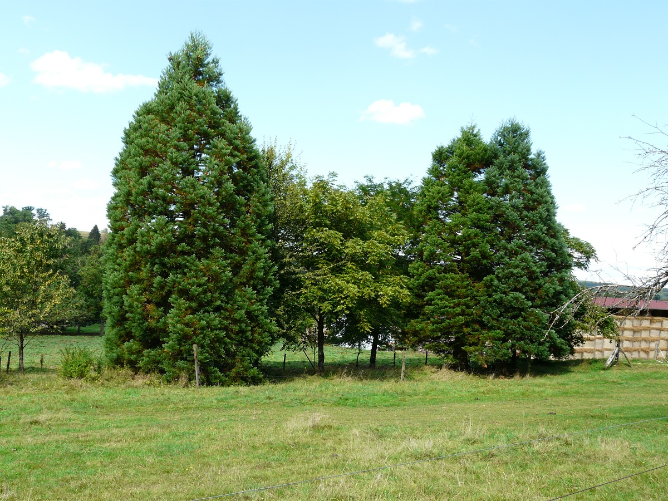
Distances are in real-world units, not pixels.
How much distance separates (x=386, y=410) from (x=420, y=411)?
1.05 meters

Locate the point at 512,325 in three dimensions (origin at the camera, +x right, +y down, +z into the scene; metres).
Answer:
(8.86, 3.72, 25.33)

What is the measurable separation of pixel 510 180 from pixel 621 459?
66.4 feet

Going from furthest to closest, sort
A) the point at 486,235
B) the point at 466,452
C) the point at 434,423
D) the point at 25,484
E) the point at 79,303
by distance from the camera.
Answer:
the point at 79,303 → the point at 486,235 → the point at 434,423 → the point at 466,452 → the point at 25,484

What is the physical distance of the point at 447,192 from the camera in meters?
27.8

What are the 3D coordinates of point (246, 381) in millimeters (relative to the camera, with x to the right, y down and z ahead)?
(-3680, 5537, 21547)

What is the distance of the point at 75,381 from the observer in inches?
739

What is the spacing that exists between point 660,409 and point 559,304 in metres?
11.4

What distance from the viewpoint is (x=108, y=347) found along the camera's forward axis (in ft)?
70.2

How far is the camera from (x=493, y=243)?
86.8ft

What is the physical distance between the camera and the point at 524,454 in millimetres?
8945

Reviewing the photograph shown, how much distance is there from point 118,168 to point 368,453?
18666 millimetres

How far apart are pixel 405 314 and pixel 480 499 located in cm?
2163

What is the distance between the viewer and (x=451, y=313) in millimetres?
26125

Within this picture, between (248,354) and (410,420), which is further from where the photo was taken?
(248,354)

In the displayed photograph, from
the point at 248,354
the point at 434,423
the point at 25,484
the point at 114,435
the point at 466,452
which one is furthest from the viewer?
the point at 248,354

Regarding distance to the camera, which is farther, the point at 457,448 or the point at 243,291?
the point at 243,291

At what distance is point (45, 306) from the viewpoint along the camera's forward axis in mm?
23359

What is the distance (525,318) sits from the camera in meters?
25.5

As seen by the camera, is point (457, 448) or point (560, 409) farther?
point (560, 409)

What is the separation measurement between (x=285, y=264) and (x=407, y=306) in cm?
747

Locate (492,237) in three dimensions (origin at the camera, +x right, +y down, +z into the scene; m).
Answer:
(8.14, -0.64, 26.22)

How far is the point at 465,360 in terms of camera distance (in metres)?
27.5
